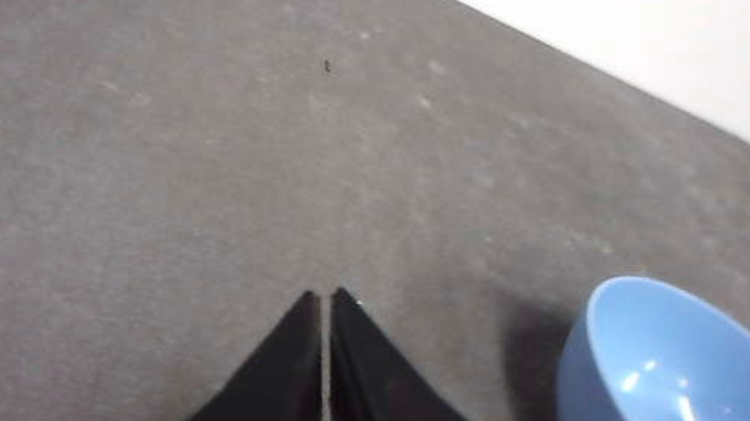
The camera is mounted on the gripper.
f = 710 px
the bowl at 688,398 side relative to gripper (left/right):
right
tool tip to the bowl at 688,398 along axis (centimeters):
16
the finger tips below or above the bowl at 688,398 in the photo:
above
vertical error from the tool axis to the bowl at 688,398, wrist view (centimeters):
down 15
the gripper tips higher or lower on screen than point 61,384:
higher
